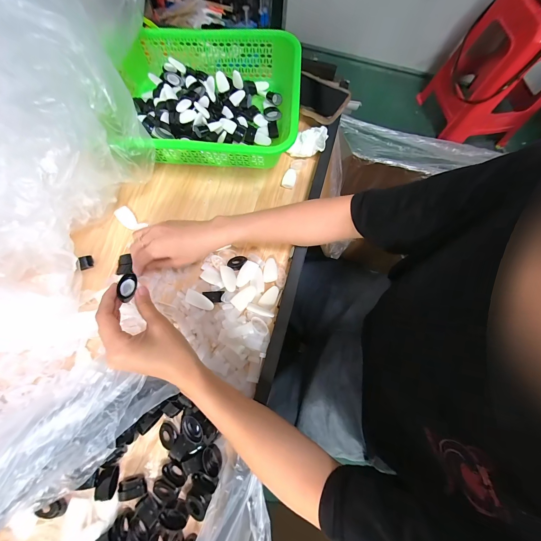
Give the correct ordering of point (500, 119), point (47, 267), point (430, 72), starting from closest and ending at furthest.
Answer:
point (47, 267) < point (500, 119) < point (430, 72)

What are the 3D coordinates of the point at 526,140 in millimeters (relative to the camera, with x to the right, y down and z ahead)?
(1435, -728, 1428)

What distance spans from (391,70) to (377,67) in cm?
9.1

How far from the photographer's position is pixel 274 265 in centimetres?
42.6

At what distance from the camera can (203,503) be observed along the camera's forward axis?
1.020 ft

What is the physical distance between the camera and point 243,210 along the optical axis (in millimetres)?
479

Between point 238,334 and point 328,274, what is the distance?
10.11 inches

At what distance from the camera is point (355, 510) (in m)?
0.247

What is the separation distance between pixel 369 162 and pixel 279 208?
13.81 inches

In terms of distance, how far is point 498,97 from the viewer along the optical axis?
106.9 centimetres

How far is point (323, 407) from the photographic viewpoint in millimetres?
443

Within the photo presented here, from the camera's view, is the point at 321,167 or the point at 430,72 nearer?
the point at 321,167

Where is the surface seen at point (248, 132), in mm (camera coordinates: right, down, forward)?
(-42, -266, 491)

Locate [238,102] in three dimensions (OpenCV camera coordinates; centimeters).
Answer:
(-6.4, -33.3, 50.7)

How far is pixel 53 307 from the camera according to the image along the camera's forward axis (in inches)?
14.99

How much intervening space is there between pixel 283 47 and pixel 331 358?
1.912ft

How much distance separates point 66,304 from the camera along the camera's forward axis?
382 mm

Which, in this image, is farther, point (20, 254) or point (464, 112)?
point (464, 112)

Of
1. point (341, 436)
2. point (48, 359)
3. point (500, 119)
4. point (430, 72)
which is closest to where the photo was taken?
point (48, 359)

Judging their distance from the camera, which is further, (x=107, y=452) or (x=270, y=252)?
(x=270, y=252)

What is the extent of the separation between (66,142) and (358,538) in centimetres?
48.9

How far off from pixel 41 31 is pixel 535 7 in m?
1.520

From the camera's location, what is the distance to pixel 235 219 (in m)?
0.385
